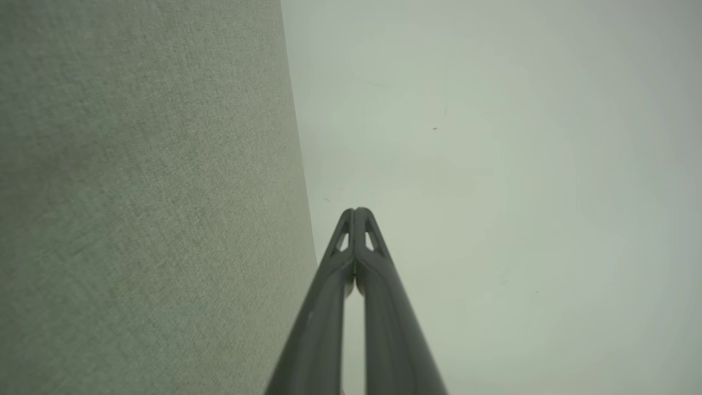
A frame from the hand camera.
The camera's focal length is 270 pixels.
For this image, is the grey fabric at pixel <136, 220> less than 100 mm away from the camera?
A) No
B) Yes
A
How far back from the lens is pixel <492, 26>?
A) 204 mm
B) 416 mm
B
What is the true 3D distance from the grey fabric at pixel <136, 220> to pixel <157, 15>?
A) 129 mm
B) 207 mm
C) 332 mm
A
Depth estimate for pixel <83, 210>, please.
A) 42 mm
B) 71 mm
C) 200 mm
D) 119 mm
D
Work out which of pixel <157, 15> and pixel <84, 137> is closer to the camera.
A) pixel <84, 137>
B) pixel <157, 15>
A
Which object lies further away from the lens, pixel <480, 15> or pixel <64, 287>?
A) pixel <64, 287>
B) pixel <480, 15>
B
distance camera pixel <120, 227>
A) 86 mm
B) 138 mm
B
